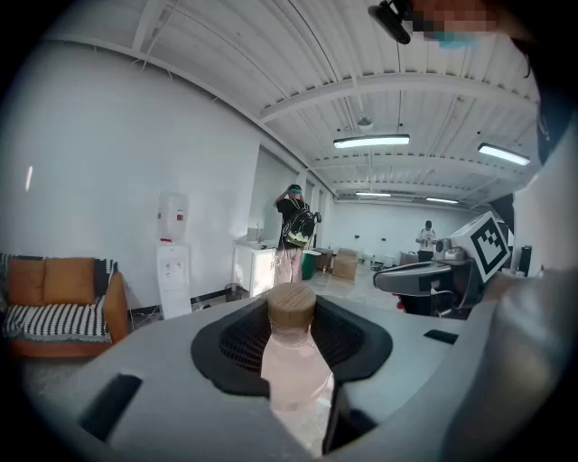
Assess if the spot at pixel column 275, row 108 is at a larger distance from the camera than the spot at pixel column 181, row 142.
1. No
2. Yes
Answer: 2. Yes
Assess if the spot at pixel column 379, row 164 is at a larger distance from the camera than the spot at pixel column 286, row 249.
1. Yes
2. No
Answer: 1. Yes
Assess if the spot at pixel column 260, row 110 is at a larger distance from the camera than the spot at pixel column 366, row 300.
1. No
2. Yes
Answer: 1. No
How far away from the viewer does the white cabinet at column 256, row 268 sit?
1. 1.7 feet
2. 5.6 feet
3. 3.1 feet
Answer: 2. 5.6 feet
Give me the range from the camera to the spot at pixel column 195, row 263.
1. 4.8 feet
2. 8.4 feet
Answer: 1. 4.8 feet
how far is the spot at pixel column 181, row 142 from the white cabinet at column 256, row 268 in real life
1. 5.8 feet
2. 3.2 feet
Answer: 1. 5.8 feet
